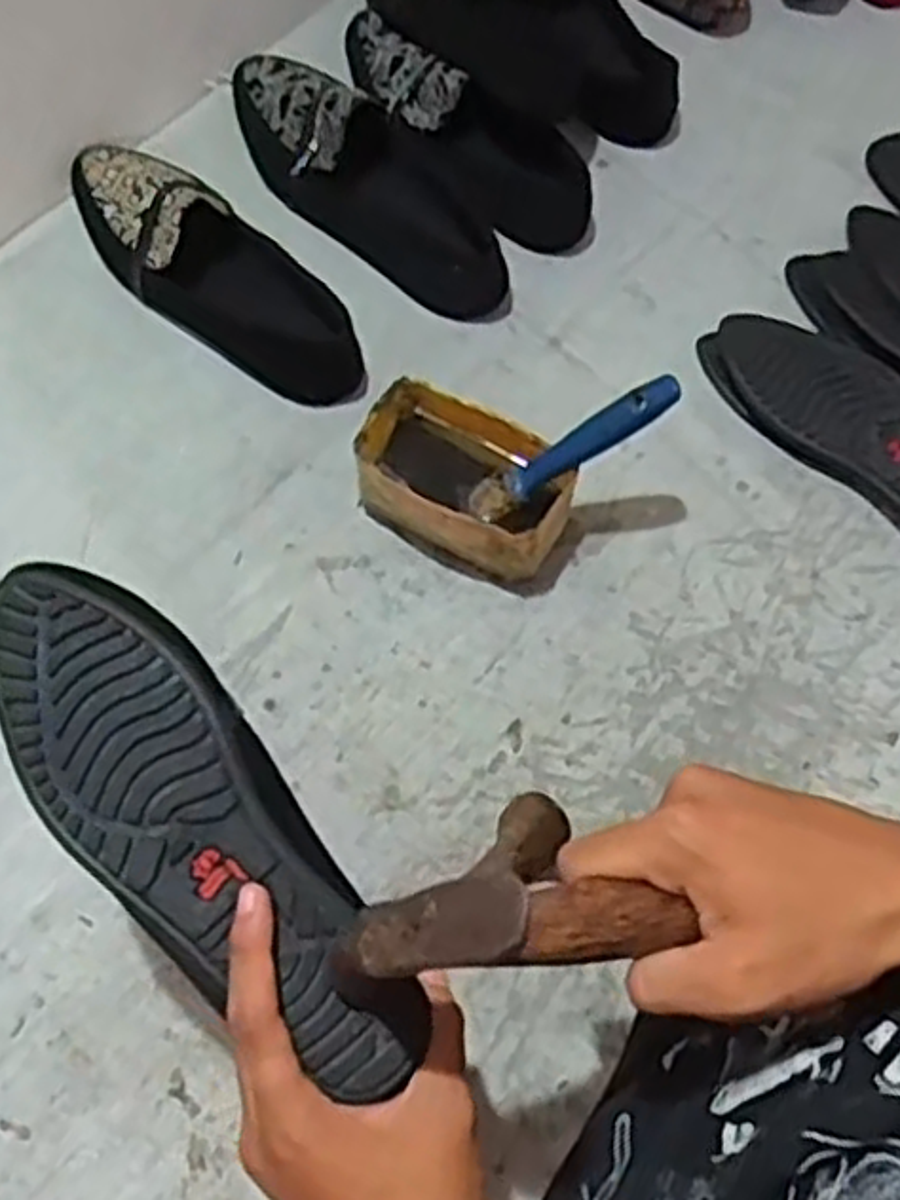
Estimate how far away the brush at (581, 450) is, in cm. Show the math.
Opposite edges: (470, 514), (678, 381)
Actual size across the view: about 13.8 cm
Size in pixels = sqrt((678 - 470)^2 + (514 - 381)^2) = 247 px
Focal length: about 1140 px
Depth = focal length * actual size / size in pixels = 1140 * 13.8 / 247 = 63.7 cm
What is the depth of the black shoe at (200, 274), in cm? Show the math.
Opposite edges: (74, 158), (355, 397)
Actual size across the view: about 23.8 cm
Size in pixels = sqrt((355 - 74)^2 + (397 - 158)^2) = 369 px
Depth = focal length * actual size / size in pixels = 1140 * 23.8 / 369 = 73.5 cm
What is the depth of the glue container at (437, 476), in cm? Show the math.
Opposite edges: (358, 432), (563, 533)
Actual size across the view: about 13.7 cm
Size in pixels = sqrt((563 - 358)^2 + (533 - 432)^2) = 229 px
Depth = focal length * actual size / size in pixels = 1140 * 13.7 / 229 = 68.2 cm
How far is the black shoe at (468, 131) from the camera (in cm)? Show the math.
Opposite edges: (363, 10), (585, 241)
Actual size across the view: about 22.2 cm
Size in pixels = sqrt((585 - 363)^2 + (241 - 10)^2) = 320 px
Depth = focal length * actual size / size in pixels = 1140 * 22.2 / 320 = 79.1 cm
